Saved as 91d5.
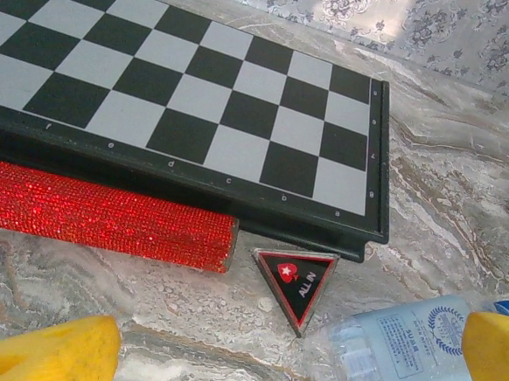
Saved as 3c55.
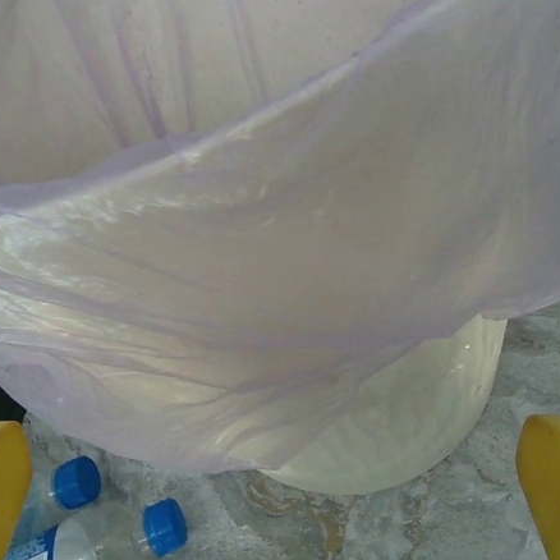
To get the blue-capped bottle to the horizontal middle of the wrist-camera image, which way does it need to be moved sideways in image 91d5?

left

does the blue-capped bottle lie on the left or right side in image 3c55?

left

